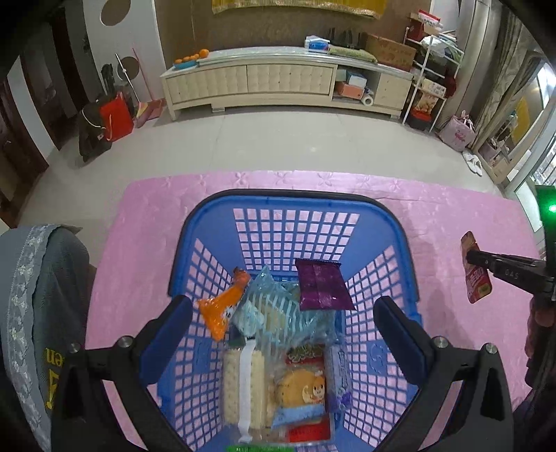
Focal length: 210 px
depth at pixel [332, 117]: 109.0 cm.
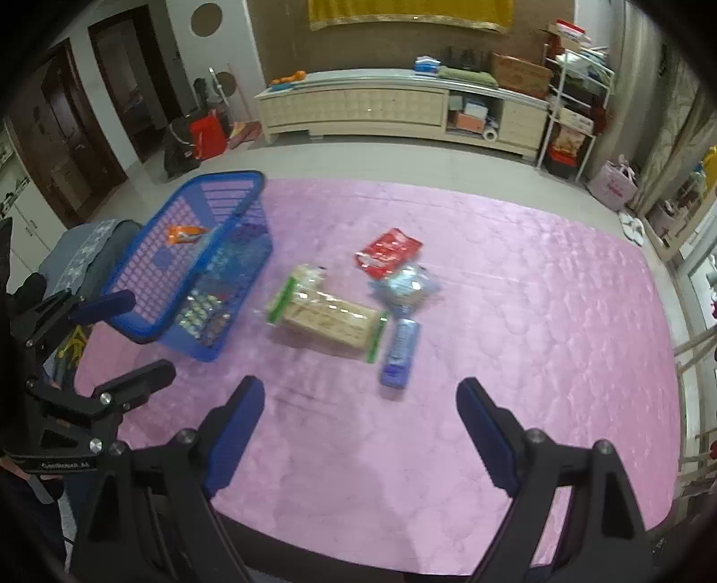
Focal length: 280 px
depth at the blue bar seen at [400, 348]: 25.9 cm.
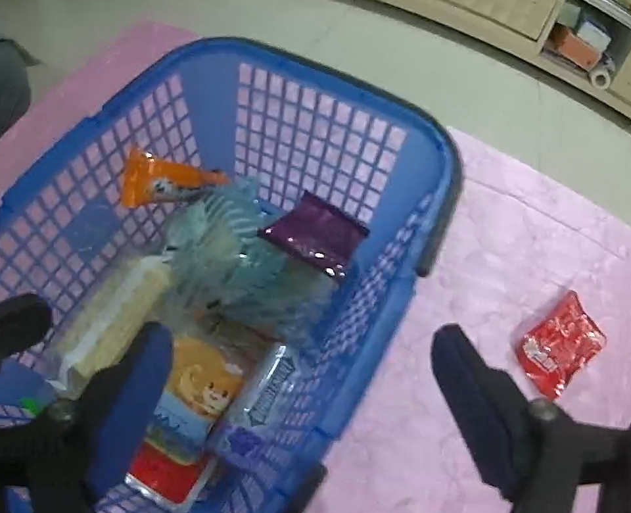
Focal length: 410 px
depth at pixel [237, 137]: 22.0 cm.
